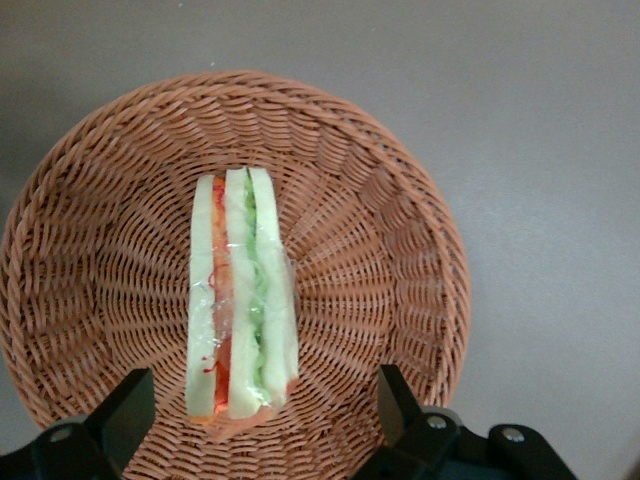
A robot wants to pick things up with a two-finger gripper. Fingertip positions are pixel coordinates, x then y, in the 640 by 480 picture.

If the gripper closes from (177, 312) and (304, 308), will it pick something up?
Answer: Yes

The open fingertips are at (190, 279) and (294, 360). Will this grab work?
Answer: No

